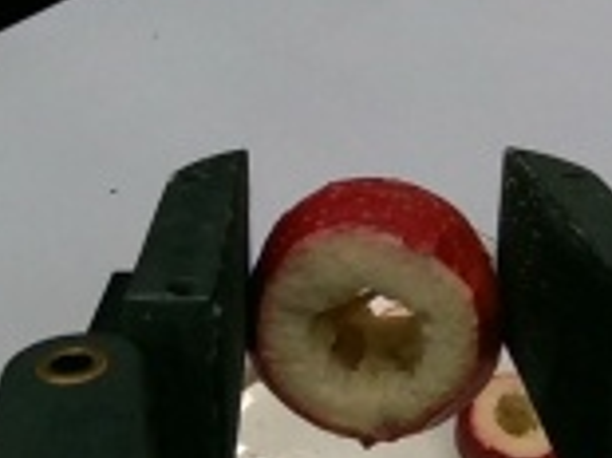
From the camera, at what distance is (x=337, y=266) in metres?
0.083

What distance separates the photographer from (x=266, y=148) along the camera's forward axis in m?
0.383

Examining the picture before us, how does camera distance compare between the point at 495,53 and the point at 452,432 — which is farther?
the point at 495,53

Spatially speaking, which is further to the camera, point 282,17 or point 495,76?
point 282,17

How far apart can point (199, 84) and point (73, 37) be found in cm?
11.9

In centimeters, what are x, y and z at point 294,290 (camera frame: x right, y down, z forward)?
(-0.1, 0.6, 8.4)

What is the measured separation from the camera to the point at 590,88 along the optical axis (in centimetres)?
36.6

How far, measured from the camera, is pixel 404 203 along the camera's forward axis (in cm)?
8.4

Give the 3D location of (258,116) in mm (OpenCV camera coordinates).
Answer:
(-23, -54, 404)

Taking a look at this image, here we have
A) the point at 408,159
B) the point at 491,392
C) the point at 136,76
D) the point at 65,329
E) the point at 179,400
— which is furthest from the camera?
the point at 136,76

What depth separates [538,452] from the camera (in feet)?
0.734

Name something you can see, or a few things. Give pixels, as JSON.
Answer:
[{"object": "red cored fruit", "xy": [377, 309]}]

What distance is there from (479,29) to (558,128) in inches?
3.54

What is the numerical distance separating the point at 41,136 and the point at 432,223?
37.9cm

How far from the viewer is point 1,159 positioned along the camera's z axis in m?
0.421

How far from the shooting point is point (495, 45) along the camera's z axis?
0.405 m

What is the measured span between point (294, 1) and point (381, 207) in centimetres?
42.0

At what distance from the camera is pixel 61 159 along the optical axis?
0.410 metres
